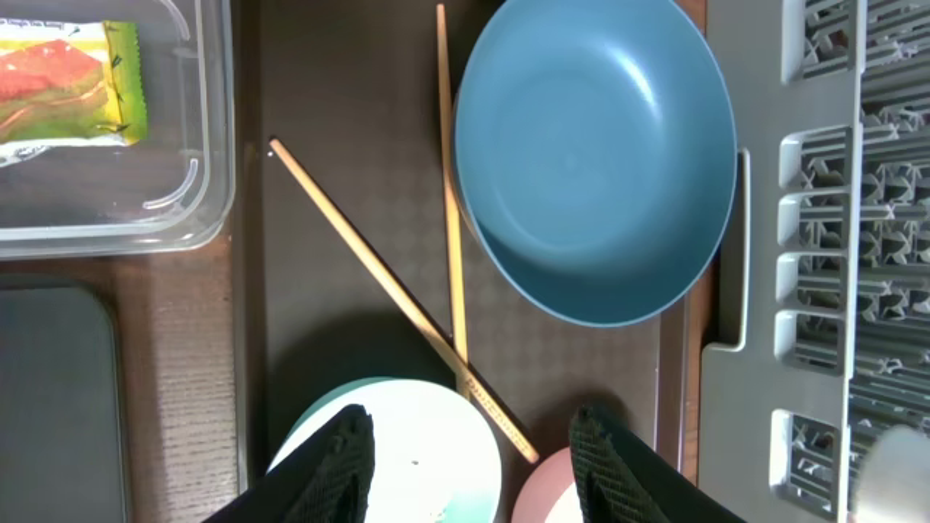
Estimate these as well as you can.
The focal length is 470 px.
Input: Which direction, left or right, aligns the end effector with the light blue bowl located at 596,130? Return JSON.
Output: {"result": "right"}
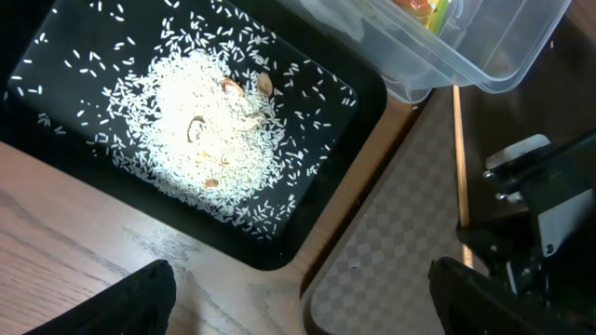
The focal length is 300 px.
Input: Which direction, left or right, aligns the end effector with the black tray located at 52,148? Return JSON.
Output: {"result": "left"}
